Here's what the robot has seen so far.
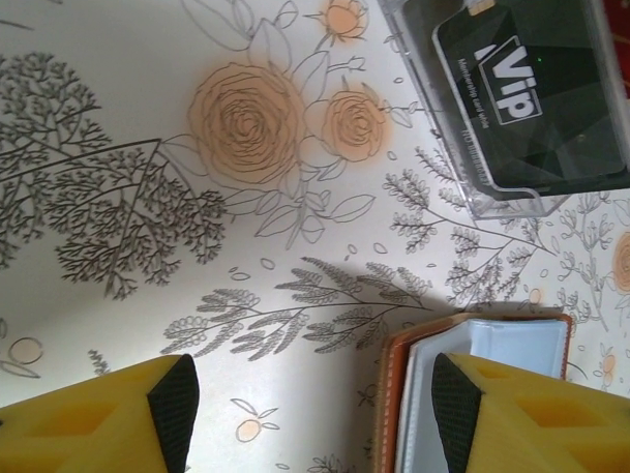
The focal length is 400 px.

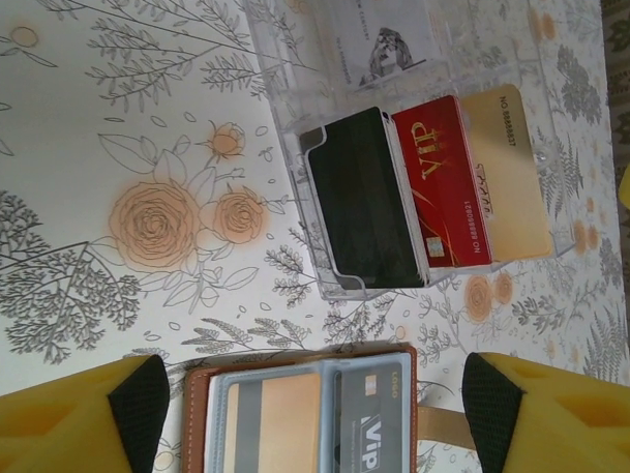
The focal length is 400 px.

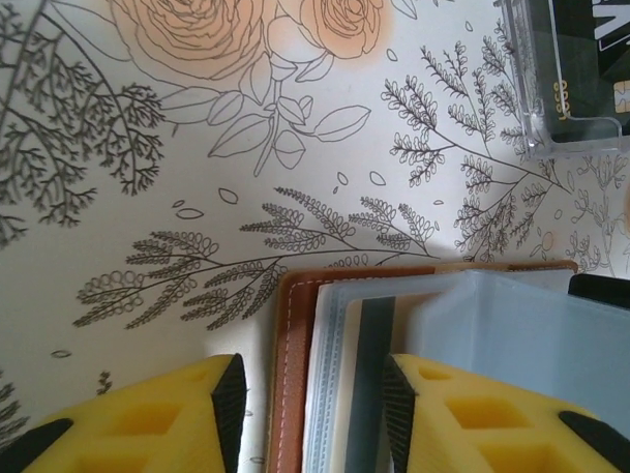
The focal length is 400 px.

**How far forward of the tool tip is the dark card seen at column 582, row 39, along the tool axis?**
Around 8.6 centimeters

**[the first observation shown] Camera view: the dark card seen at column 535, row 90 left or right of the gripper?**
Right

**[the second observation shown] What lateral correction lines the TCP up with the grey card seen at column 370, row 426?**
Right 3.5 centimeters

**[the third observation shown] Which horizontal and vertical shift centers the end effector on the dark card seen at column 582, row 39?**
Right 9.6 centimeters and up 6.9 centimeters

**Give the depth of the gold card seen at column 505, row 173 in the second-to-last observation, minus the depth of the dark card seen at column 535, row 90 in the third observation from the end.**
6.0 centimeters

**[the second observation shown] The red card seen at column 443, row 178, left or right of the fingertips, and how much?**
Right 6.8 centimeters

